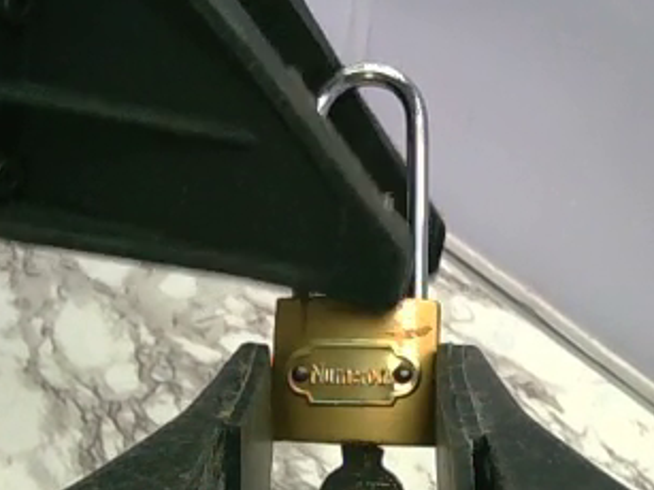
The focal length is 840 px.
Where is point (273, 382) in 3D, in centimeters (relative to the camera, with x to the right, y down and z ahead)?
(-0.9, 2.3, 14.4)

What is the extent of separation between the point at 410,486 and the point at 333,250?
17.67 inches

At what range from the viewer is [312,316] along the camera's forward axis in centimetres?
14.6

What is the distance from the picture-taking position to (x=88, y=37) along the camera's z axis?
0.483ft

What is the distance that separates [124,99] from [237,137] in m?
0.022

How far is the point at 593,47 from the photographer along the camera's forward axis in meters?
0.697

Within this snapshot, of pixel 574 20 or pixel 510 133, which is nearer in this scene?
pixel 574 20

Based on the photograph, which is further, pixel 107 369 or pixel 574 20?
pixel 574 20

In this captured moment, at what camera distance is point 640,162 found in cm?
68.3

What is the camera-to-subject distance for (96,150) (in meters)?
0.151

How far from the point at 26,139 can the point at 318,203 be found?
2.15 inches

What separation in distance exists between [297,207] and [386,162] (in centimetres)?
3.6

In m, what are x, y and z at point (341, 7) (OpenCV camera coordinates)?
(0.017, -0.257, 0.913)

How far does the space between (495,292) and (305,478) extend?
0.316 metres

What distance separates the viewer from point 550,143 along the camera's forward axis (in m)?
0.752

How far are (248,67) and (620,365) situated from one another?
25.83 inches

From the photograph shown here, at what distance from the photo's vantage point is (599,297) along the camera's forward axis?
742 millimetres

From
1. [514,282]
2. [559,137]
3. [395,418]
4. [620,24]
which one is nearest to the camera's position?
[395,418]

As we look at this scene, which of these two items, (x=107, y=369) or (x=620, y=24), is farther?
(x=620, y=24)

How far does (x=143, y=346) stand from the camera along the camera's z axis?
636 mm

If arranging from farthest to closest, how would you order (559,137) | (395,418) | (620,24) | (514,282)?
(514,282) → (559,137) → (620,24) → (395,418)

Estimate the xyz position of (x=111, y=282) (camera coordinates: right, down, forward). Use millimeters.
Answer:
(-174, 30, 698)

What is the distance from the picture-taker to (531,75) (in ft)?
2.475
